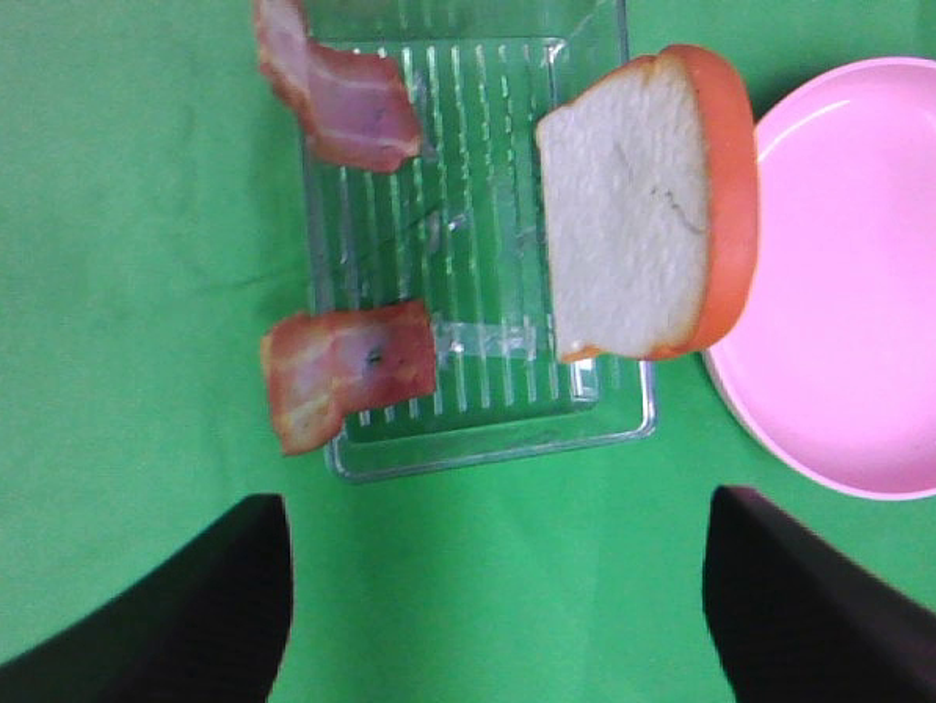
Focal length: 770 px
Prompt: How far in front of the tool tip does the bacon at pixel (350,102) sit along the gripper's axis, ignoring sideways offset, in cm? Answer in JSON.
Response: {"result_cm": 24.6}

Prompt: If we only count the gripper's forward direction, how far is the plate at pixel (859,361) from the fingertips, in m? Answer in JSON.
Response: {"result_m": 0.258}

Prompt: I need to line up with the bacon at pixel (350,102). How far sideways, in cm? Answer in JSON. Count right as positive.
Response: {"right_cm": -5.9}

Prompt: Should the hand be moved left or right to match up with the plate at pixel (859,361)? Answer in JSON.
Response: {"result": "right"}

